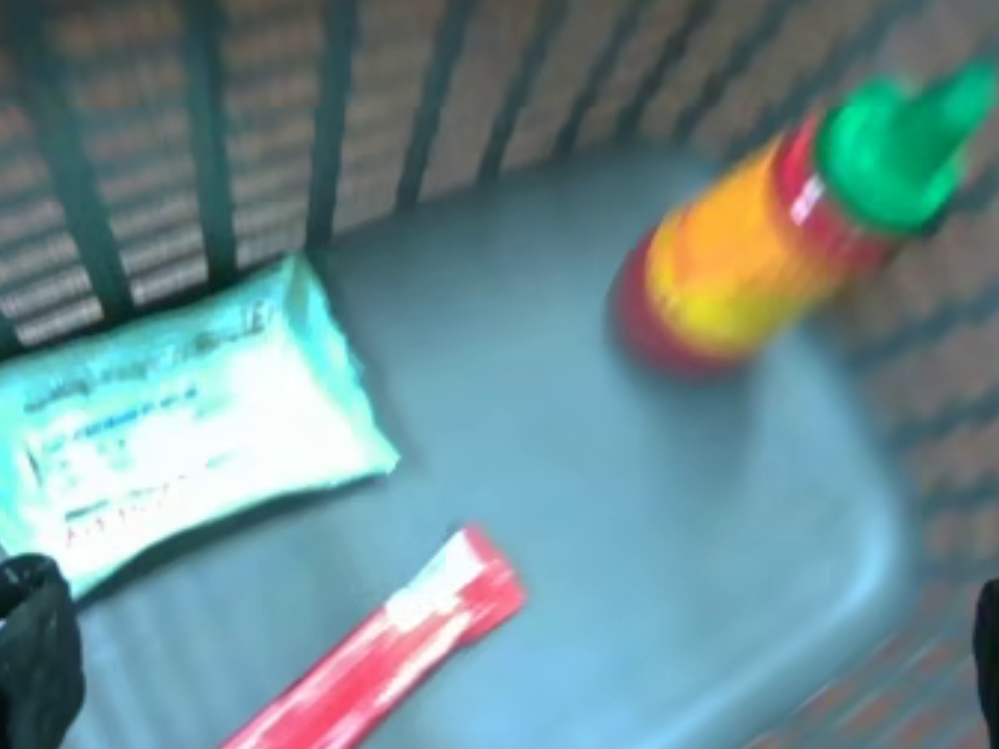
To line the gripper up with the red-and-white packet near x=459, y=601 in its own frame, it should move 2.8 cm left and 17.3 cm down.
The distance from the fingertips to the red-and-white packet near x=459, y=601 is 24.5 cm.
